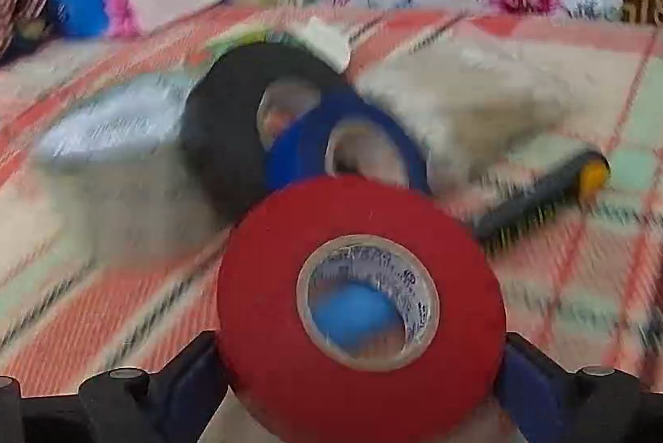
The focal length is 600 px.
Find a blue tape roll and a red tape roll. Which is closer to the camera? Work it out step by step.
Blue tape roll: pixel (340, 116), depth ≈ 19.8 cm
Red tape roll: pixel (331, 229), depth ≈ 13.1 cm
Depths: 13.1 < 19.8
Answer: red tape roll
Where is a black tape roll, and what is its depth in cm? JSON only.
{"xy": [228, 112], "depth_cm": 19.3}
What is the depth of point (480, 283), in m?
0.13
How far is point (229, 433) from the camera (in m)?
0.15
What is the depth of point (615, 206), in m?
0.20
